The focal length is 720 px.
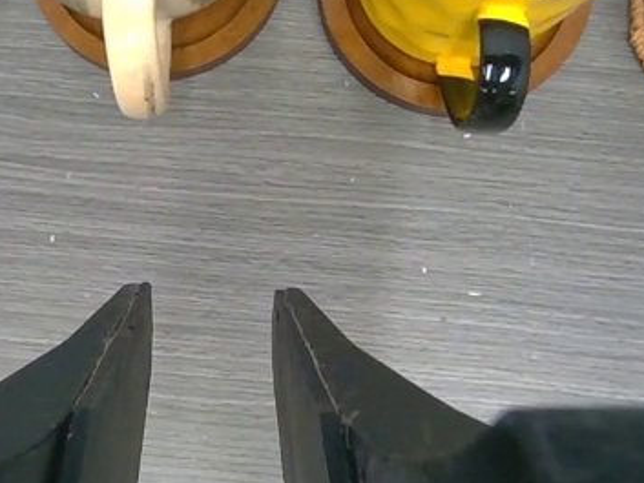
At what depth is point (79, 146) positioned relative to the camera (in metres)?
0.29

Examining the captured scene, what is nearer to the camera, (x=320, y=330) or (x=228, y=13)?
(x=320, y=330)

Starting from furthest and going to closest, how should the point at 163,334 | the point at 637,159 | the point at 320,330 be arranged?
1. the point at 637,159
2. the point at 163,334
3. the point at 320,330

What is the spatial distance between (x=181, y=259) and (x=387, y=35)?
12.0cm

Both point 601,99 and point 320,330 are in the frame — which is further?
point 601,99

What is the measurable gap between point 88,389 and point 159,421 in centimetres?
20.5

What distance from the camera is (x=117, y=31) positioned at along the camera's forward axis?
20.8 cm

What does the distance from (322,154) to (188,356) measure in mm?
99

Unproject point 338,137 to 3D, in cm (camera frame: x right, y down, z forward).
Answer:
(0.6, -4.3, 29.8)

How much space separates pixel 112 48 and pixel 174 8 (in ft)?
0.12

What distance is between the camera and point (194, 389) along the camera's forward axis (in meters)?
0.28

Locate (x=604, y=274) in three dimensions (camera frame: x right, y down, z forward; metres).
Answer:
(0.111, 0.013, 0.302)

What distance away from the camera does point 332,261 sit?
11.56 inches

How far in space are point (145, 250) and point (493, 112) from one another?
0.15 metres

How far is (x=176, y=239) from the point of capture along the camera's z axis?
0.948 ft

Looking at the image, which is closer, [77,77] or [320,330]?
[320,330]

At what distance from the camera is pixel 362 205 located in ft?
0.97

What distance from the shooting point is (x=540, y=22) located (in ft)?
0.77

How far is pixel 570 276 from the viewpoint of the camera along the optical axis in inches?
11.86

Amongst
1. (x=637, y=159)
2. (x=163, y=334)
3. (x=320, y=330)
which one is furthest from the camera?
(x=637, y=159)

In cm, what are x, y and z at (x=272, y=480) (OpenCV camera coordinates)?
(-2.0, 9.4, 28.6)

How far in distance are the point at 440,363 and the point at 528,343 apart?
1.39 inches

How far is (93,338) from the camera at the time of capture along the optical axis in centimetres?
10.9
